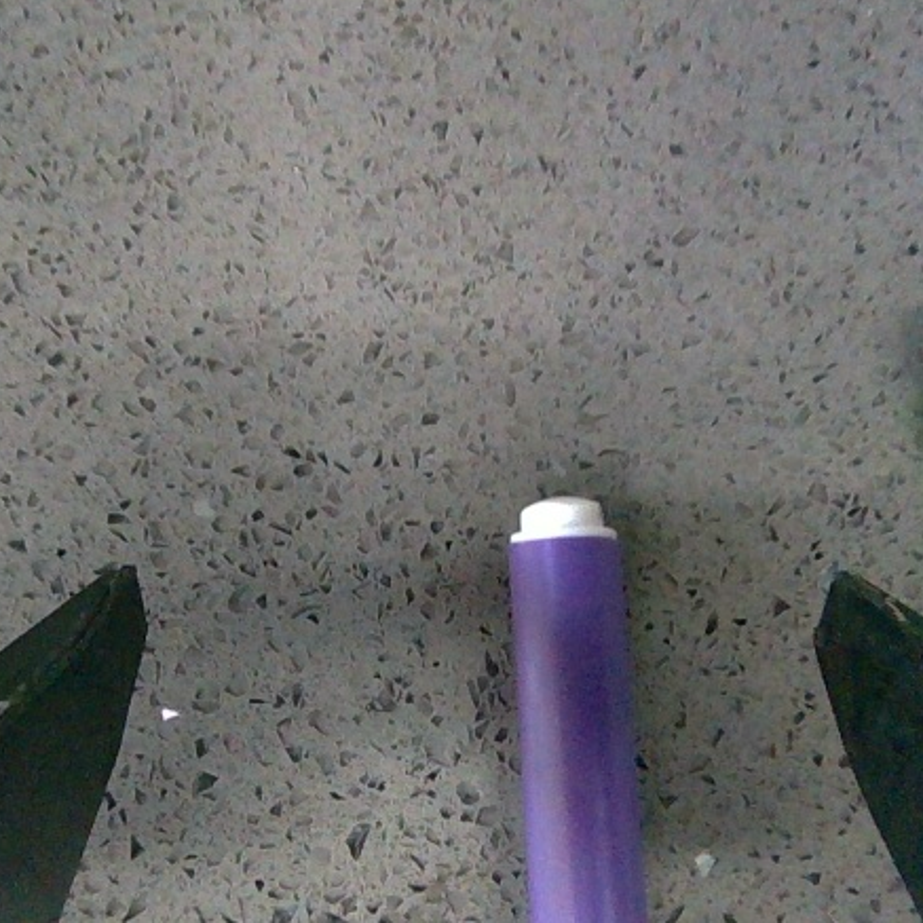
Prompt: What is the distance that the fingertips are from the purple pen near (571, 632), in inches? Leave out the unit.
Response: 0.9

